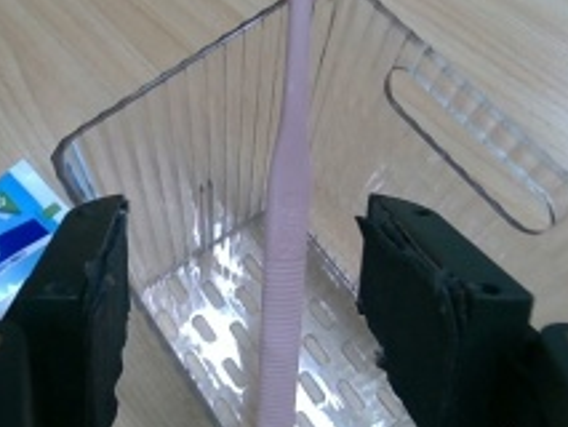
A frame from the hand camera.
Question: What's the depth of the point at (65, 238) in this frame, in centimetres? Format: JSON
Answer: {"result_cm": 8.6}

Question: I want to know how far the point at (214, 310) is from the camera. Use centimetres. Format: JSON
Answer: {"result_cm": 22.5}

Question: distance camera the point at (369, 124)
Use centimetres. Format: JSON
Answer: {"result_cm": 17.5}

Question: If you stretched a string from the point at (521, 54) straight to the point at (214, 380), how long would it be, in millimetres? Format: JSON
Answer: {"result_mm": 218}

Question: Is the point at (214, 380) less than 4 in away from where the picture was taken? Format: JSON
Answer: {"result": false}

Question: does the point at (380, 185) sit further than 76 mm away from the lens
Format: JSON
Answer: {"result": true}

